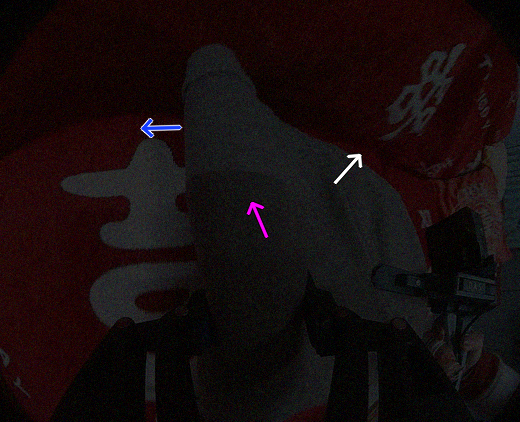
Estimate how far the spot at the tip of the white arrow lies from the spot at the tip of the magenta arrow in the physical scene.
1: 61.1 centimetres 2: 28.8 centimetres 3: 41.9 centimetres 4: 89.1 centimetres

2

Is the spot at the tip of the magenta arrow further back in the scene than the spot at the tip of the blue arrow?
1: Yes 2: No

2

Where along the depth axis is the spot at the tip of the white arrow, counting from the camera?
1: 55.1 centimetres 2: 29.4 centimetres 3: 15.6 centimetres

2

